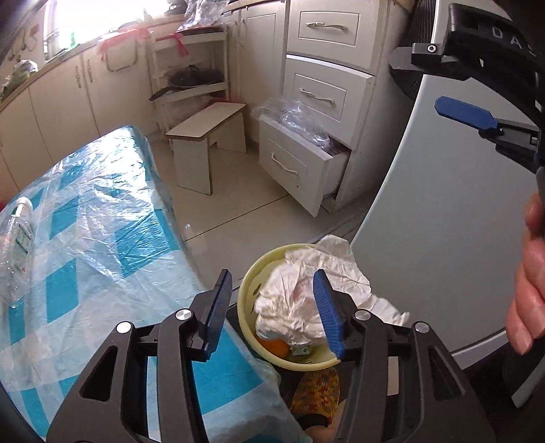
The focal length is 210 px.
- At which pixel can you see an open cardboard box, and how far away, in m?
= not visible
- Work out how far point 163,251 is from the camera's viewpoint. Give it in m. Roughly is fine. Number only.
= 0.15
